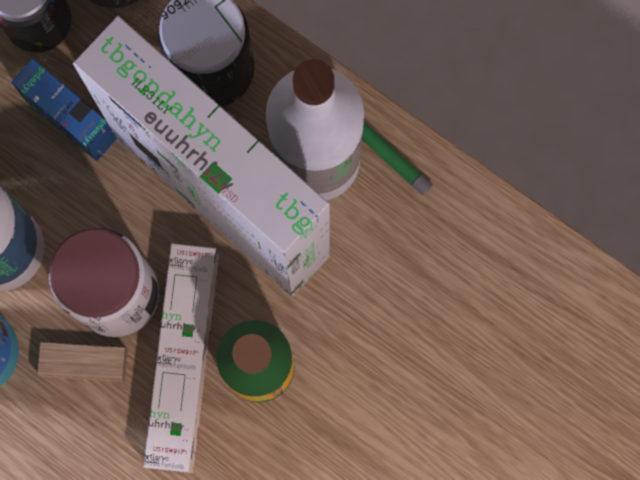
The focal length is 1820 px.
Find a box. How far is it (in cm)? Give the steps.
Position in the image: (181, 358)
Edges: (168, 469), (195, 246)
Size in pixels = √((195 - 168)² + (469 - 246)²) = 225 px
Actual size ≈ 18.8 cm
Depth = focal length · actual size / size in pixels = 1820 · 18.8 / 225 = 152.1 cm
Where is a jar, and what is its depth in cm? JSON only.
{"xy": [209, 46], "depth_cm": 146.2}
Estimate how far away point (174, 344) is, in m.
1.518
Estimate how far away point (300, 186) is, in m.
1.295
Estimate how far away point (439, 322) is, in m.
1.566
